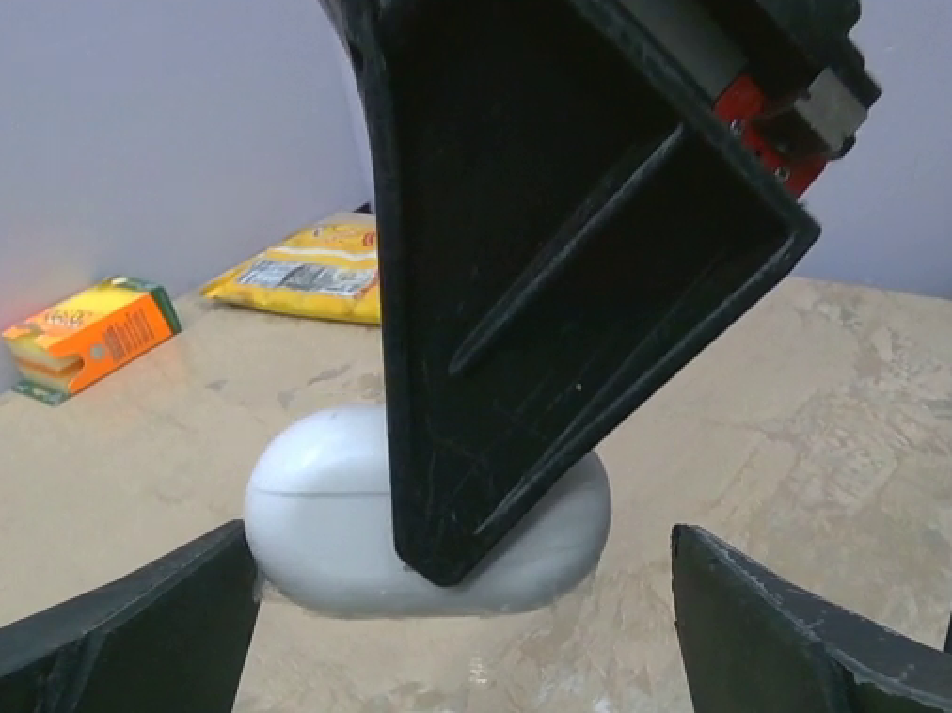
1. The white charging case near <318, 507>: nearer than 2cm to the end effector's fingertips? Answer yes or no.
no
